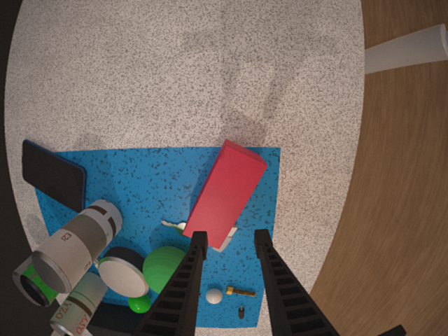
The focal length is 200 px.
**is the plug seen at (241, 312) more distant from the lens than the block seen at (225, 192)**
yes

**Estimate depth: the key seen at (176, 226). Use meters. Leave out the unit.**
0.247

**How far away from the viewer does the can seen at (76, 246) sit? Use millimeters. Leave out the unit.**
152

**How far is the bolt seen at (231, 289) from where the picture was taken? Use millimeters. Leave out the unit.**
269

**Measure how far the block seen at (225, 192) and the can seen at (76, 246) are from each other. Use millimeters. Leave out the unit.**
158

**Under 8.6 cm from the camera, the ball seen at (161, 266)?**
no

